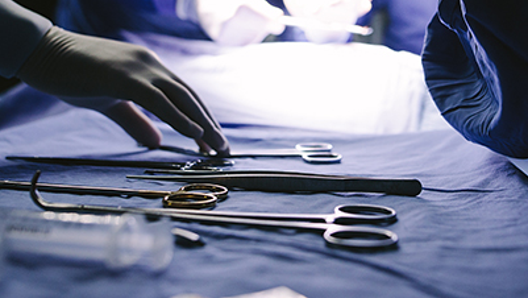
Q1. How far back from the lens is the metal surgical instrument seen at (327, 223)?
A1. Measured from the camera, the metal surgical instrument seen at (327, 223) is 37.6 centimeters away.

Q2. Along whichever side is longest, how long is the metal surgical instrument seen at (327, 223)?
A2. The true length of the metal surgical instrument seen at (327, 223), not its pixel size, is 21.4 centimeters.

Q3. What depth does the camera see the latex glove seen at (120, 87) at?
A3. The latex glove seen at (120, 87) has a depth from the camera of 57.7 centimeters.

